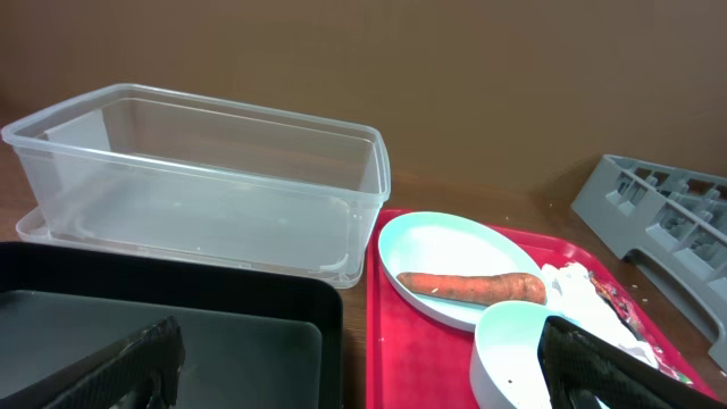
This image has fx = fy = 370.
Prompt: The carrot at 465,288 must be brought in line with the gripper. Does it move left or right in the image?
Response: left

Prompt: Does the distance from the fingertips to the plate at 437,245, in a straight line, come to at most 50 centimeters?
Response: yes

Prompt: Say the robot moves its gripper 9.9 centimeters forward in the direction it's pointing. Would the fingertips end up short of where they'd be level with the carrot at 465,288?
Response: yes

